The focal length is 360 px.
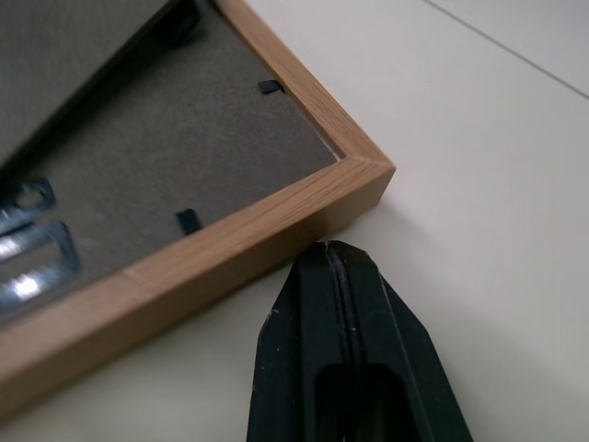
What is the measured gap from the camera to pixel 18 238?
0.278 feet

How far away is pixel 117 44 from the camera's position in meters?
0.10

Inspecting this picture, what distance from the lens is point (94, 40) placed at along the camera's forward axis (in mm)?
99

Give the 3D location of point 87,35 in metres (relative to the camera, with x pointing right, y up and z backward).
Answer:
(-0.056, 0.052, -0.100)

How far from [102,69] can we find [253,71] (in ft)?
0.14

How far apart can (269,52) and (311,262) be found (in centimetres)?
7.4

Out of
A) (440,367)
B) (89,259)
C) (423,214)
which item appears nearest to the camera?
(440,367)

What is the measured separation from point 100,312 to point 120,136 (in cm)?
5.2

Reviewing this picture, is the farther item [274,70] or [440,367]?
[274,70]

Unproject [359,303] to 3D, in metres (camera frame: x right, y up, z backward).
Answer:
(0.012, -0.015, -0.066)

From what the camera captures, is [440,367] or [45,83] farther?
[45,83]

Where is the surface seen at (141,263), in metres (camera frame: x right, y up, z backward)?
(-0.031, -0.009, -0.075)

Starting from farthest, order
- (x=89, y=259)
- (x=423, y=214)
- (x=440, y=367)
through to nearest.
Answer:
1. (x=423, y=214)
2. (x=89, y=259)
3. (x=440, y=367)

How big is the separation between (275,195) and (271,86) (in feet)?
0.14

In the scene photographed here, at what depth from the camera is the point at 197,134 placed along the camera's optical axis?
0.330ft

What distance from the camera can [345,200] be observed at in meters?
0.09

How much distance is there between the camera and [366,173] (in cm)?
8.8

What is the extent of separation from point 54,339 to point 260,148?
63 mm

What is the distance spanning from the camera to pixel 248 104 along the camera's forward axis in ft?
0.35

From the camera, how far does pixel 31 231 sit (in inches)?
3.37

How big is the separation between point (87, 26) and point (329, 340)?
106 millimetres

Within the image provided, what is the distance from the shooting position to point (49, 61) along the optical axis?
0.317 feet

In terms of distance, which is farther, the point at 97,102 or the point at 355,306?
the point at 97,102
